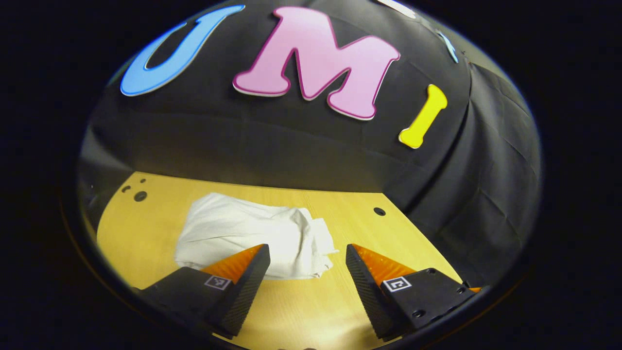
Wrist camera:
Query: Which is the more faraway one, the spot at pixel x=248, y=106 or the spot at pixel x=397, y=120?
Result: the spot at pixel x=397, y=120
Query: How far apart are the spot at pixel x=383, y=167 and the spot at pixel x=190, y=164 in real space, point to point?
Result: 0.638m
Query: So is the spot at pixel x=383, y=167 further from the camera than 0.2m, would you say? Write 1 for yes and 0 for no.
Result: 1
